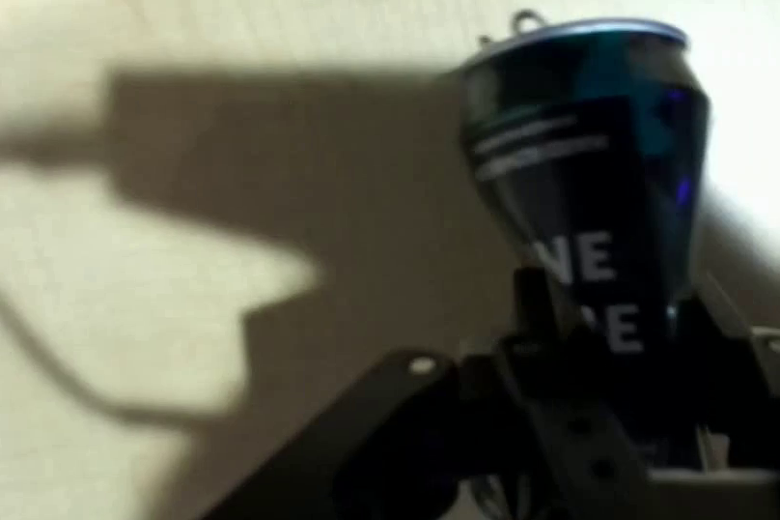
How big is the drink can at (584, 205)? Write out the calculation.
True span ≈ 5.6 cm
Endpoints: (584, 21), (584, 315)
Span in the image = 315 − 21 = 294 px
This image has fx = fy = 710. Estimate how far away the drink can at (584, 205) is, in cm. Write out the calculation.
Distance from the camera = focal length × true span / span in the image = 710 × 5.6 / 294 = 13.5 cm
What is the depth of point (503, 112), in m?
0.135
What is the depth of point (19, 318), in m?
0.220
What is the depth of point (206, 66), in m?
0.208
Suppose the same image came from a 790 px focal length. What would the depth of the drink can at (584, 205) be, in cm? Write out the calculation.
Distance from the camera = focal length × true span / span in the image = 790 × 5.6 / 294 = 15.0 cm
